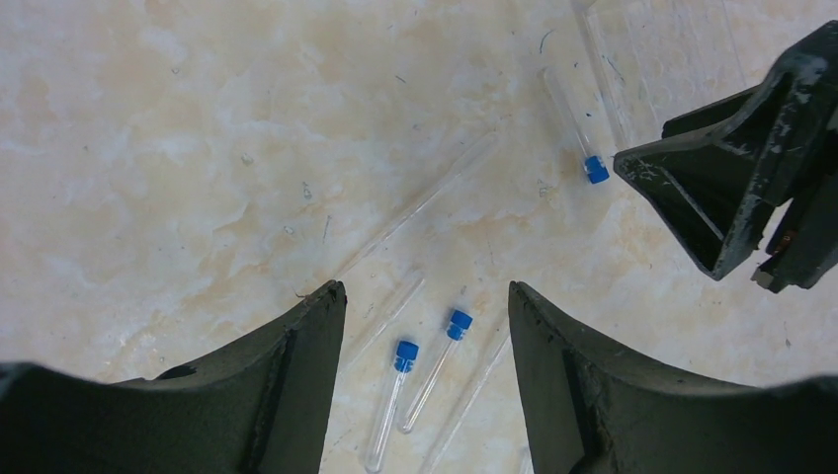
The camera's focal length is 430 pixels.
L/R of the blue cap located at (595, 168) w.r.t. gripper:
Right
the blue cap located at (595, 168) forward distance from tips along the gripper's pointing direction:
5.6 inches
